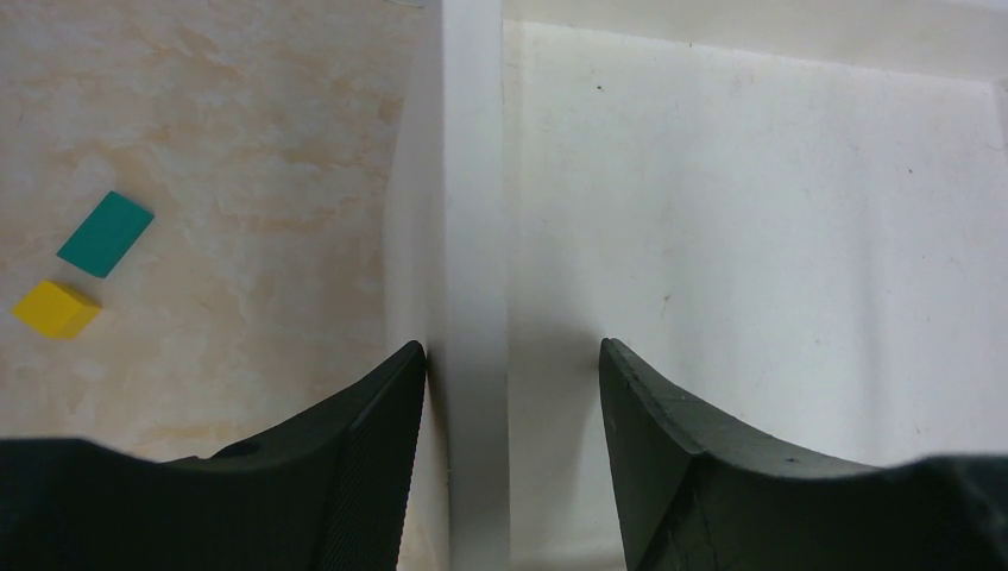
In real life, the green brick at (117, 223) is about 5.0 cm long.
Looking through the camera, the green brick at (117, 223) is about 32.0 cm away.
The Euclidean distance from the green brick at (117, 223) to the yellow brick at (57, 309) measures 6.1 cm.
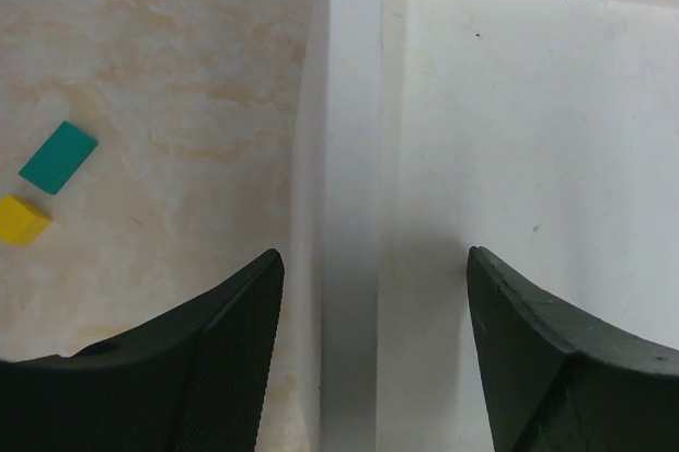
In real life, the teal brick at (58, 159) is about 5.1 cm long.
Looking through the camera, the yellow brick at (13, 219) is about 31.9 cm away.
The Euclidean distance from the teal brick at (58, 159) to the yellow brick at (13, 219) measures 5.2 cm.
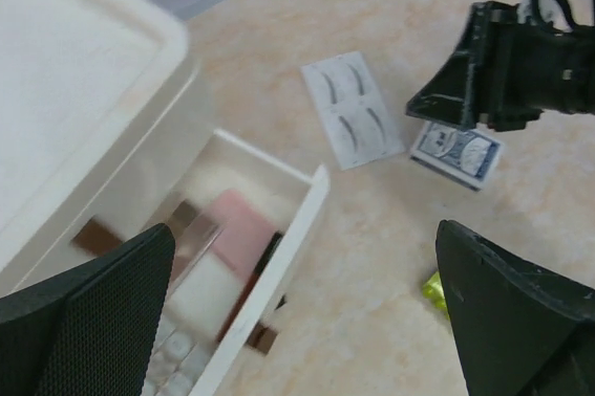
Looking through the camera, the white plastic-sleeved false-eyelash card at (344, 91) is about 56.2 cm away.
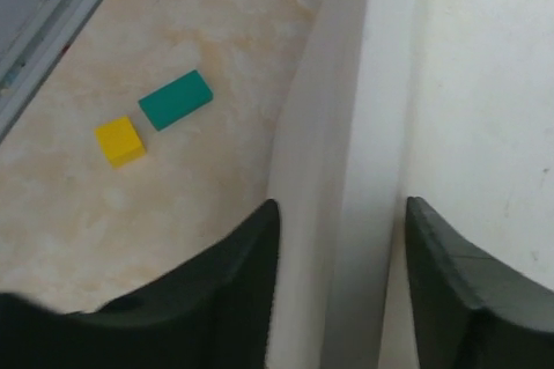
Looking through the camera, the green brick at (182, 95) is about 38.1 cm away.
